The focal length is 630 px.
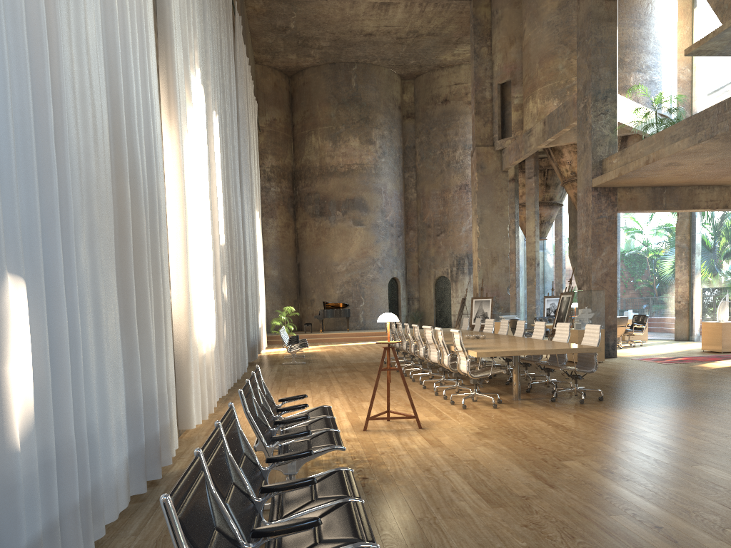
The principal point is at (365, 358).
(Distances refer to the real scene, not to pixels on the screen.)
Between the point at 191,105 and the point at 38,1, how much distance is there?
4539 millimetres

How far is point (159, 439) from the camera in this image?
487cm

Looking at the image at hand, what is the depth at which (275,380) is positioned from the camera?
12.0m

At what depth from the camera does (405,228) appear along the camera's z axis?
2901cm

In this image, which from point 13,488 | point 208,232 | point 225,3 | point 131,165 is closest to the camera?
point 13,488

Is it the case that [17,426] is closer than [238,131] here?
Yes

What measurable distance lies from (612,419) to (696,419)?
34.4 inches

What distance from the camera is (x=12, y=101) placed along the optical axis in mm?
2731

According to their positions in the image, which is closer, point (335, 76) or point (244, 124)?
point (244, 124)

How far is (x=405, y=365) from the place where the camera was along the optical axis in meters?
12.6

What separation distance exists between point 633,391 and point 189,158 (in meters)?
6.83

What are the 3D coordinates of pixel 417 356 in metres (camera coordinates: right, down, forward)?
(0.97, -0.04, 11.56)

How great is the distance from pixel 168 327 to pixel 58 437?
8.35ft

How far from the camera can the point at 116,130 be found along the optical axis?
422 centimetres

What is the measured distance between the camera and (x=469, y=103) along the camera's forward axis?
2697 centimetres

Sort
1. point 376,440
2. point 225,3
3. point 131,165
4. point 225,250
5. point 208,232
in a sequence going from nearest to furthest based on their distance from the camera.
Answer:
point 131,165 < point 376,440 < point 208,232 < point 225,250 < point 225,3

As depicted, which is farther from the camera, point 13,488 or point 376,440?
point 376,440

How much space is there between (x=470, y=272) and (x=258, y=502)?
2548 cm

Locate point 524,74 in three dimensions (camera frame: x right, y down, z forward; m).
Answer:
(4.75, -8.50, 18.75)

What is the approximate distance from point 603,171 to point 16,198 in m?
13.6

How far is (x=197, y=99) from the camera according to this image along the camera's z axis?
26.3ft

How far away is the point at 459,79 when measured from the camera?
26955mm

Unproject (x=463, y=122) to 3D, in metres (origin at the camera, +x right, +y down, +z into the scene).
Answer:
(4.23, -10.20, 27.07)
